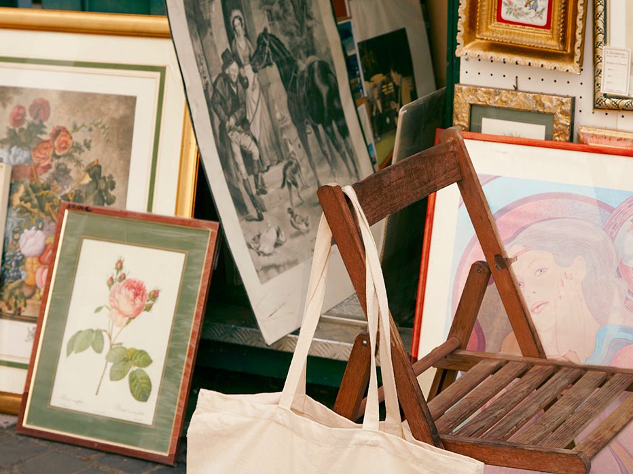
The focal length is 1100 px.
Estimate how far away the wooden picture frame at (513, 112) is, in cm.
325.8
